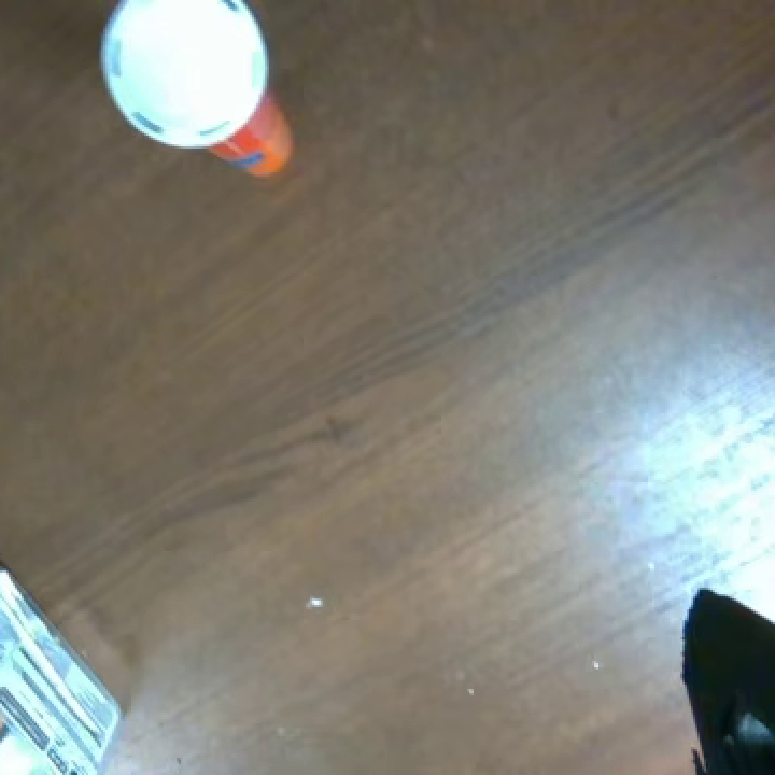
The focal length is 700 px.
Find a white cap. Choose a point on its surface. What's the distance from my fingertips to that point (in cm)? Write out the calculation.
Where the fingertips would meet: pixel (296, 642), depth ≈ 9.5 cm
White cap: pixel (186, 65), depth ≈ 14.9 cm
Forward = object depth − fingertip depth = 14.9 − 9.5 = 5.4 cm
Right of the fingertips ≈ -2.4 cm
Down from the fingertips ≈ -10.3 cm
Straight-line distance = √(forward² + right² + down²) = √(5.4² + (-2.4)² + (-10.3)²) = 11.9 cm
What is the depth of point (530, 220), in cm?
28.2
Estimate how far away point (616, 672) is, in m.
0.326
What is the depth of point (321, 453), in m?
0.310
